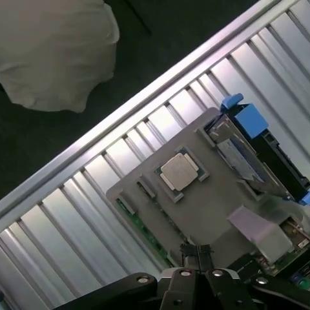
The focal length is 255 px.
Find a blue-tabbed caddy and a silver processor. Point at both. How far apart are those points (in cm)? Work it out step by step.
Blue-tabbed caddy: pixel (261, 144), depth ≈ 22.9 cm
Silver processor: pixel (183, 171), depth ≈ 36.0 cm
Offset across the image ≈ 7.8 cm
Depth offset = 36.0 - 22.9 = 13.1 cm
Total distance = √(offset across the image² + depth offset²) = √(7.8² + 13.1²) = 15.2 cm
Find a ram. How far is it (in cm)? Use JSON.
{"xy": [146, 233], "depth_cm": 34.8}
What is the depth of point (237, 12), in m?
1.278
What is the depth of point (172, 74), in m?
0.386
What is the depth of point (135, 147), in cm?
38.1
